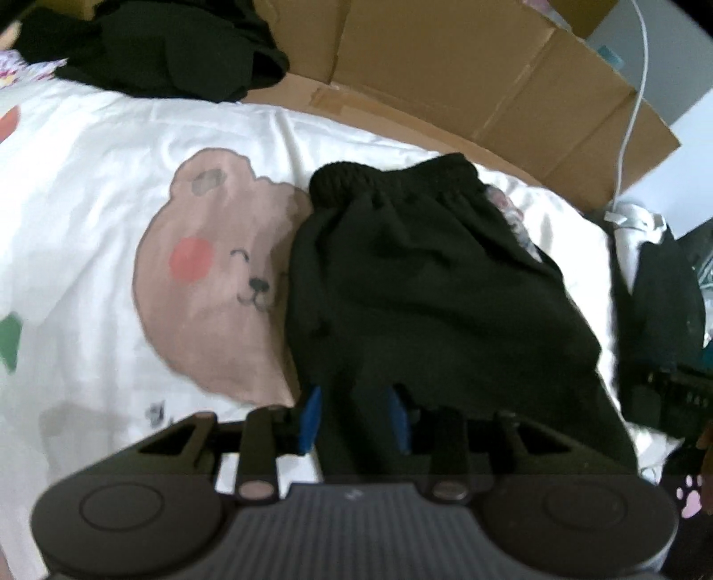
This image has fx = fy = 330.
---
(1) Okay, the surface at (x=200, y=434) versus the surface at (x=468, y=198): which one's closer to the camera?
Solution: The surface at (x=200, y=434).
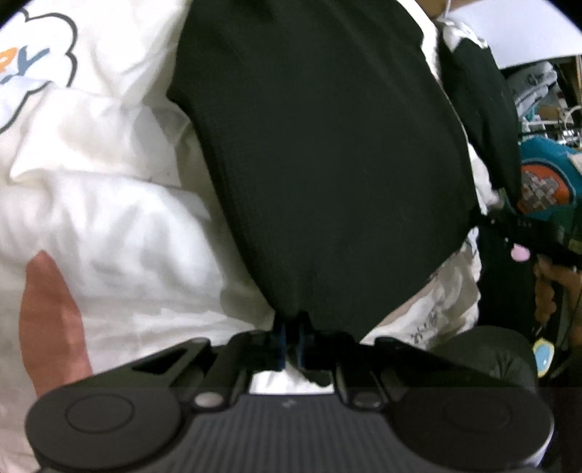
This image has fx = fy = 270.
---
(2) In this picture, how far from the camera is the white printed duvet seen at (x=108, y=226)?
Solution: 0.111m.
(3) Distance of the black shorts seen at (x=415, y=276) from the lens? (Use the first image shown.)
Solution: 0.224m.
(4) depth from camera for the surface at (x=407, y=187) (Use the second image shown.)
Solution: 0.222m.
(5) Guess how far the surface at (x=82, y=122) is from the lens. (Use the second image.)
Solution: 0.103m.
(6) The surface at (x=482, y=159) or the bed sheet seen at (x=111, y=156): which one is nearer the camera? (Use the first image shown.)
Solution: The bed sheet seen at (x=111, y=156).
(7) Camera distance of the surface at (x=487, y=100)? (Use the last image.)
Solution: 0.299m.
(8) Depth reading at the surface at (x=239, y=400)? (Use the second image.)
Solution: 0.060m.
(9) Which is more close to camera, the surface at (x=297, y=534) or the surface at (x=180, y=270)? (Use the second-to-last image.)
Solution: The surface at (x=297, y=534).
